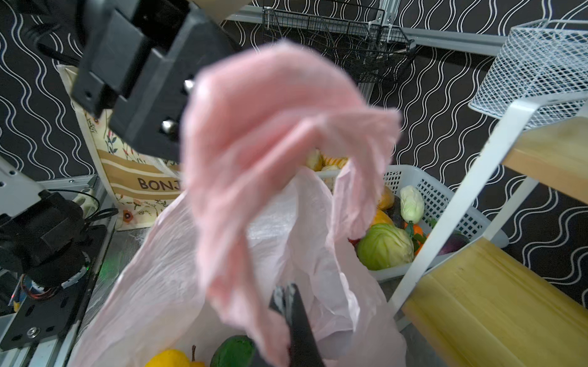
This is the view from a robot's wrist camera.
How far from the camera would you say the point at <401, 246> is?
Answer: Approximately 38.2cm.
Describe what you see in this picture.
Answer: A thin pink plastic bag fills the middle of the view, with robot parts to the left, a light basket of vegetables behind it, a wooden shelf with a white frame to the right, and a black wall with wavy white lines in the background.
Of the two, the green fruit at <232, 354> and the point at <169, 22>, which is closest to the camera?
Answer: The point at <169, 22>.
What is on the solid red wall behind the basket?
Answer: The wall isn't red; it's black with wavy white lines.
Distance of the point at <91, 76> from the lens?
Answer: Approximately 8.7cm.
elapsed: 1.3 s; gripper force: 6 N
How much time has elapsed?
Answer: 1.3 s
